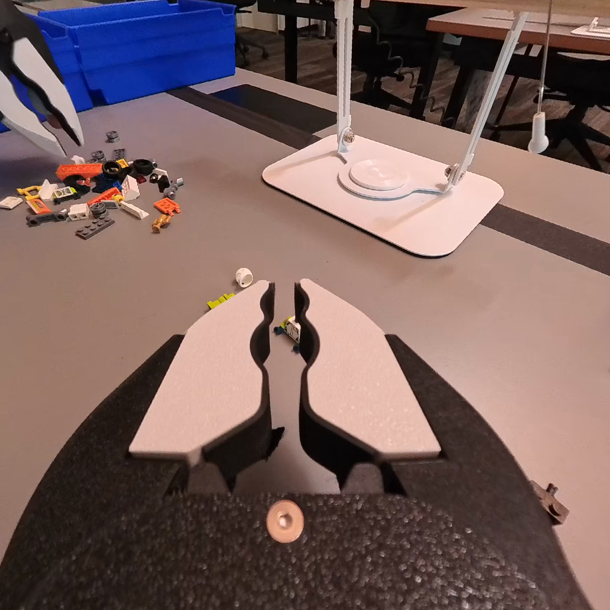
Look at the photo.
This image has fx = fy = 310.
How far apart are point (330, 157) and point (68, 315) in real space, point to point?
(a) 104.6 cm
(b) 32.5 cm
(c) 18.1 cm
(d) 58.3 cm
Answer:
b
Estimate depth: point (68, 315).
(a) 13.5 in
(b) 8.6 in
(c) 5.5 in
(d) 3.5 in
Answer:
b
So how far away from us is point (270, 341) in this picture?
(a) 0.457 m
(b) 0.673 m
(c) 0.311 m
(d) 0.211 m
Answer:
d
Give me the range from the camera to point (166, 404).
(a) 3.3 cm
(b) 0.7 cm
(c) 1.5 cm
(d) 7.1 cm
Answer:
d
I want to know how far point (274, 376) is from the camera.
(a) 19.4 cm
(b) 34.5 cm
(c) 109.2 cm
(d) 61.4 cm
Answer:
a
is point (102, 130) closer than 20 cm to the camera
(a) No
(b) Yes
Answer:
a
